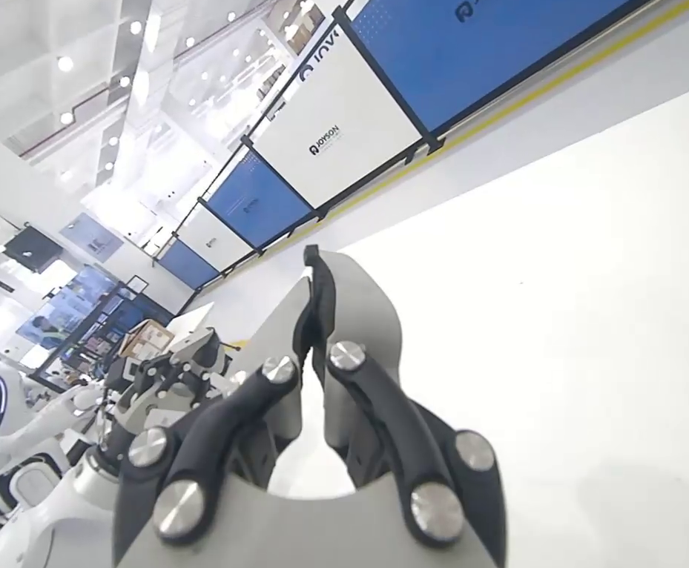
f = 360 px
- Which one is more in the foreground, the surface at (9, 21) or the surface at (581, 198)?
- the surface at (581, 198)
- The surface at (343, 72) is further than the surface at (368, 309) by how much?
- 224 centimeters
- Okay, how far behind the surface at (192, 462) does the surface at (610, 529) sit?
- 13 centimeters
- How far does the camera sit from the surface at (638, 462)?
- 21 centimeters
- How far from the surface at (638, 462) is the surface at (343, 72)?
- 266 centimeters
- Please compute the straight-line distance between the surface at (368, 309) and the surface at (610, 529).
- 21 centimeters
